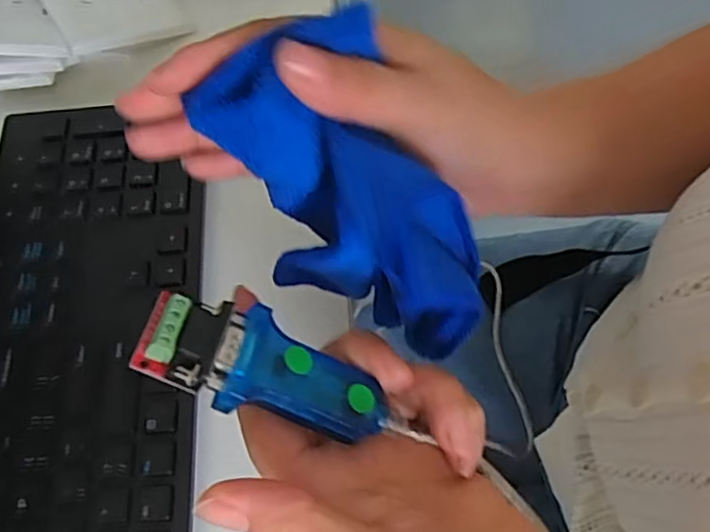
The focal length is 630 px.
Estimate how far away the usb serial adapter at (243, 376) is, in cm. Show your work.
Edge pixels: (150, 313), (387, 427)
Actual span ~ 8.9 cm
Apparent span = sqrt((387 - 150)**2 + (427 - 313)**2) = 263 px
Distance from the camera = focal length * actual span / apparent span = 630 * 8.9 / 263 = 21.3 cm
